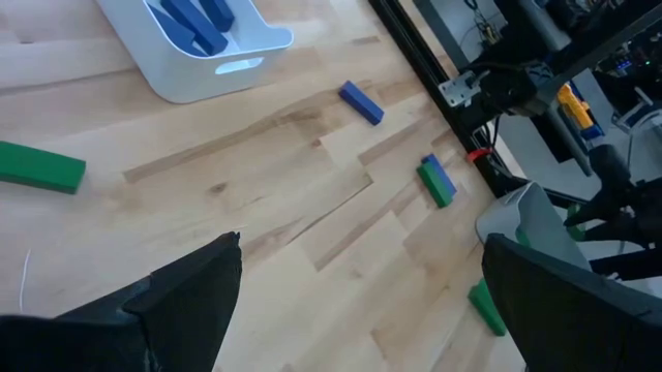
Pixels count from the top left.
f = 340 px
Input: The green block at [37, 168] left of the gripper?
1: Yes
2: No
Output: 1
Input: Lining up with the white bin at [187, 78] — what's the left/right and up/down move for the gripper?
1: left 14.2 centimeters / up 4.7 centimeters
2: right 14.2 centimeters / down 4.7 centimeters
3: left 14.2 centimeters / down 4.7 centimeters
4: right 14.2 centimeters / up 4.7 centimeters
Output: 1
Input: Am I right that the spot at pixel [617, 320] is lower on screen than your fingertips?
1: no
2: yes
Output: 2
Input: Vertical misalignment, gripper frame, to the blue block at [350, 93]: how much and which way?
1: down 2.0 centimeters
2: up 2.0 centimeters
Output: 2
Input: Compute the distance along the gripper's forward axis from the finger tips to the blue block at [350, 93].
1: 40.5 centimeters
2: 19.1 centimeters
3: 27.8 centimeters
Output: 1
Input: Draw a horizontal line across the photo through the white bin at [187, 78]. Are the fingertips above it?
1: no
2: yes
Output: 1
